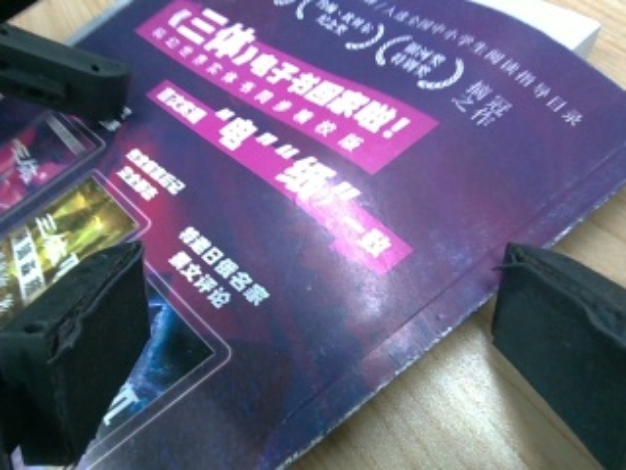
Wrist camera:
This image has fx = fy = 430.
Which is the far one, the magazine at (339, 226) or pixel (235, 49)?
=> Pixel (235, 49)
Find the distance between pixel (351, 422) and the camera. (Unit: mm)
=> 108 millimeters
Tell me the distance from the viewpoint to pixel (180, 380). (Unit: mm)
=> 90 millimeters
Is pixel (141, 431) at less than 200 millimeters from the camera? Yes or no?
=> Yes
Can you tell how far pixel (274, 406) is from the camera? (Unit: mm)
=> 84 millimeters
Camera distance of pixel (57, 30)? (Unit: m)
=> 0.255 meters
